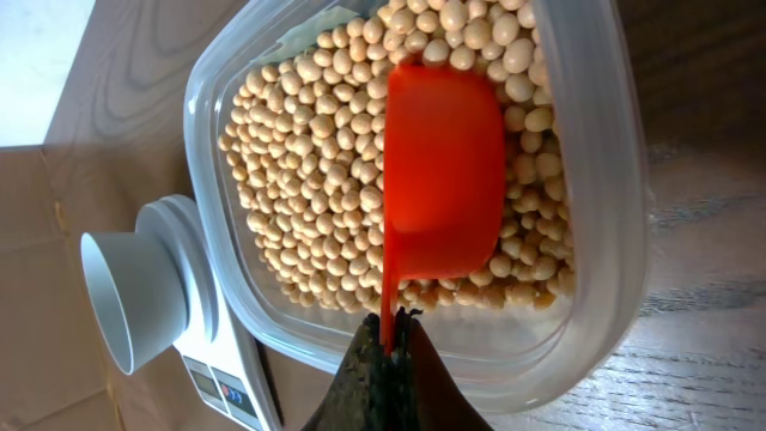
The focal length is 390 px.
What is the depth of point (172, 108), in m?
0.356
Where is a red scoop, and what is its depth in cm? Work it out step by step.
Pixel: (445, 147)
Opposite edges: (384, 209), (501, 211)
Size in the image = √((501 − 384)² + (211 − 209)²) = 117 px
Actual size ≈ 3.1 cm
Depth = focal length × actual size ÷ size in the image = 390 × 3.1 ÷ 117 = 10.3 cm
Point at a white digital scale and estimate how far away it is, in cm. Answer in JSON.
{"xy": [213, 341], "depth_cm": 34.0}
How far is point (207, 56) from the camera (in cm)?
14.3
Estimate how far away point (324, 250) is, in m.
0.143
